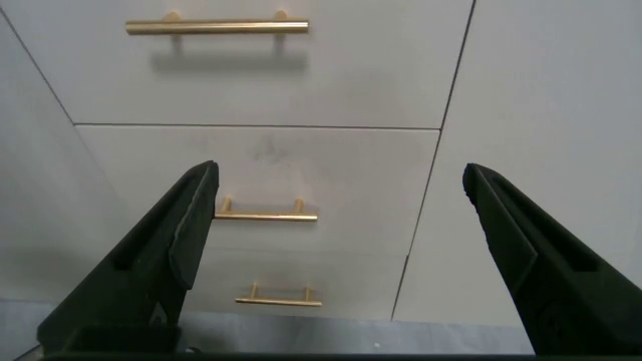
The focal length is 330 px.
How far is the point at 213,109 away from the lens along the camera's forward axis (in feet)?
1.066

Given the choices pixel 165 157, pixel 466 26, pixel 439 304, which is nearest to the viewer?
pixel 466 26

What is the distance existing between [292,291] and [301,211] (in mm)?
243

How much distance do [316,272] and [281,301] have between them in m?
0.086

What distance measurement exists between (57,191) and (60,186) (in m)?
0.013

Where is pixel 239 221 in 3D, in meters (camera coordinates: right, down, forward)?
(-0.110, 0.058, 0.455)

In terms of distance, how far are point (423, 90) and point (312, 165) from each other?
143mm

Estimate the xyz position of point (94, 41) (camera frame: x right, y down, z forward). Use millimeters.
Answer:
(-191, -117, 278)

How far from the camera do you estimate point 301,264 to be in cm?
53.4

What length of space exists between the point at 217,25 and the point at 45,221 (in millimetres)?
438

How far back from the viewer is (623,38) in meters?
0.266

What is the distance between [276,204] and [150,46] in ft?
0.737

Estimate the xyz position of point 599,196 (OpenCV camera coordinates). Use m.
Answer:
(0.349, 0.021, 0.403)

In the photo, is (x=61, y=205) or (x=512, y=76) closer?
(x=512, y=76)

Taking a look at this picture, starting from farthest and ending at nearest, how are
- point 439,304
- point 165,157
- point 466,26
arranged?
1. point 439,304
2. point 165,157
3. point 466,26

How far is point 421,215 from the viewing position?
0.437 meters

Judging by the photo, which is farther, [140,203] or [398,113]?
[140,203]

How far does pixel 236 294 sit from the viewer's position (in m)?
0.627

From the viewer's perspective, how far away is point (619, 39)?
26.6 centimetres

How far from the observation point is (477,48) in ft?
0.904

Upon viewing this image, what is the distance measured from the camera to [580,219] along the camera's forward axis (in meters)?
0.437

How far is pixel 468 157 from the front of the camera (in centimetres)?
36.3

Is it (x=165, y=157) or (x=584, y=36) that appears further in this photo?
(x=165, y=157)
